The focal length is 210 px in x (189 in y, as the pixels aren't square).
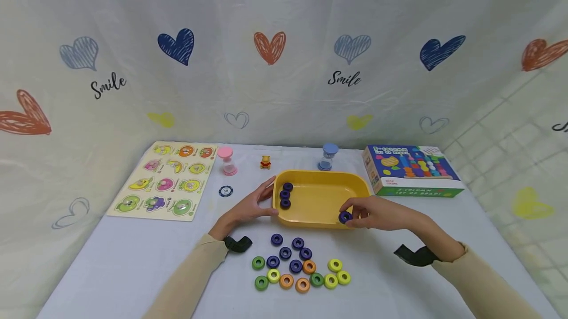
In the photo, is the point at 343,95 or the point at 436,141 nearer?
the point at 343,95

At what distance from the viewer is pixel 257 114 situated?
654mm

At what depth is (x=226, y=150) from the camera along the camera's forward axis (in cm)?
57.2

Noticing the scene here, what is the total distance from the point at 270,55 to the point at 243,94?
14.5 cm

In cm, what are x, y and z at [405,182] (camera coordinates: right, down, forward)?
(34.0, 6.8, 55.5)

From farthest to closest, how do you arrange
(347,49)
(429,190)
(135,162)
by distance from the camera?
(135,162) → (429,190) → (347,49)

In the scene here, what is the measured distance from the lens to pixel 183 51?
49.6cm

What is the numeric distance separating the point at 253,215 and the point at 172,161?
0.357 m

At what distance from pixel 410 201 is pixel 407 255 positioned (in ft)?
0.932

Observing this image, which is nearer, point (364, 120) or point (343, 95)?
point (343, 95)

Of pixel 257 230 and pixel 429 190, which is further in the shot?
pixel 429 190

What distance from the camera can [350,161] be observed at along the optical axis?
673mm

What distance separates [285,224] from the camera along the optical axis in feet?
1.714

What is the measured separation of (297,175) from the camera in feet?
1.916

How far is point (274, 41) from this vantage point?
476mm

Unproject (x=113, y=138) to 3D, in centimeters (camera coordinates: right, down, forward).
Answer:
(-44.6, -6.5, 56.9)

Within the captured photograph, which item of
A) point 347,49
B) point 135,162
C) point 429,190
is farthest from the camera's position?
point 135,162

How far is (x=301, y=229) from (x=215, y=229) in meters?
0.205

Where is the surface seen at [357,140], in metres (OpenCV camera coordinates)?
(0.281, -0.074, 0.734)

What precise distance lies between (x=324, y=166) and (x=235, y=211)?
309 mm

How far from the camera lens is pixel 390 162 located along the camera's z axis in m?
0.601

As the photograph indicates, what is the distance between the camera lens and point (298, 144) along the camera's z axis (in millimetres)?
736

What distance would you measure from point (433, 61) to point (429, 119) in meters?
0.212
